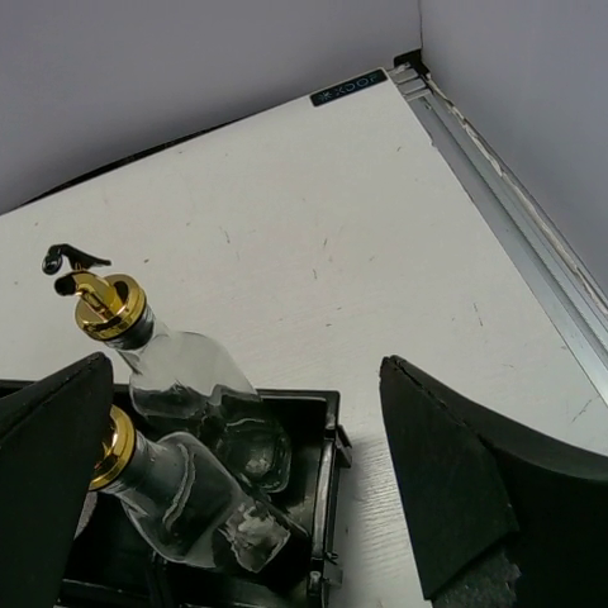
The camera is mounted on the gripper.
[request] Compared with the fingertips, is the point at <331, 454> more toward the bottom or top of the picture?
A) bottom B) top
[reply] A
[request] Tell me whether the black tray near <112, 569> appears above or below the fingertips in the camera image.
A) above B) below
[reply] B
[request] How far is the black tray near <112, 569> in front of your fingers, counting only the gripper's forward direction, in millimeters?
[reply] 16 mm
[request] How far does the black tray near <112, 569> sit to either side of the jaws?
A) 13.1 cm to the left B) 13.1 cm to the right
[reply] A
